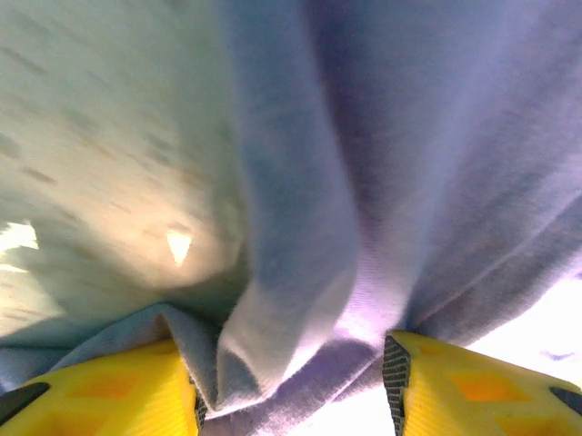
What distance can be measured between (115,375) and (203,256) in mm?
28

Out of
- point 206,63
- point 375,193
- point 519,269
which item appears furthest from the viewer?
point 519,269

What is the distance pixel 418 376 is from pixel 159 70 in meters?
0.068

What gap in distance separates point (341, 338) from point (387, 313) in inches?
0.59

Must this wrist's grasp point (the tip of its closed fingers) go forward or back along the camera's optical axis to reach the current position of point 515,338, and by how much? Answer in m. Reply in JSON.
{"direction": "forward", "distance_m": 0.020}

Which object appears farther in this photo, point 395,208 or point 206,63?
point 395,208

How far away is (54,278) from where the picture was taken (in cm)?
6.3

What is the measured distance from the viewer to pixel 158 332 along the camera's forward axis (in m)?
0.078

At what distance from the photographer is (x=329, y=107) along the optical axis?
5.4 centimetres

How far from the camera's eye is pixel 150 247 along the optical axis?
6.4cm

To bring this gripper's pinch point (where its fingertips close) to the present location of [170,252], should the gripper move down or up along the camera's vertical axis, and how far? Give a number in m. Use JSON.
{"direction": "up", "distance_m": 0.028}

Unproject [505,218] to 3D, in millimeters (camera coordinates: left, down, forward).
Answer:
(-47, 0, 78)

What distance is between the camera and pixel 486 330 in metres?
0.095

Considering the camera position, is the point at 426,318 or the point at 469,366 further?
the point at 426,318

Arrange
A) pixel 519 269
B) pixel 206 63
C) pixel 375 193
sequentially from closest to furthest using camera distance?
pixel 206 63 → pixel 375 193 → pixel 519 269

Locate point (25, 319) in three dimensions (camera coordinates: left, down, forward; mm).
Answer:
(53, 20, 69)

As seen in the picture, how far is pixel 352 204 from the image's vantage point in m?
0.066

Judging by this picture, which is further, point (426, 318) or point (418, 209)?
point (426, 318)

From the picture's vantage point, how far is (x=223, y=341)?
0.080 meters

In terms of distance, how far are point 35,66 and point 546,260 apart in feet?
0.353

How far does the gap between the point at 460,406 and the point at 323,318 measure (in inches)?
1.26

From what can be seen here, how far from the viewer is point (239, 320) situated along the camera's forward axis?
0.077m

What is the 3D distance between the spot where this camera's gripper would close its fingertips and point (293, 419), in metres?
0.031

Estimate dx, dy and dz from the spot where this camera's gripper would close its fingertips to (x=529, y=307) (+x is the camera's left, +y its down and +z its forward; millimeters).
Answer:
(-63, -10, 1)

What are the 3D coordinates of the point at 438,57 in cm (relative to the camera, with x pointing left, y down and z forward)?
(-2.1, -2.3, 5.0)

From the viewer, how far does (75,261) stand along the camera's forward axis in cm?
6.2
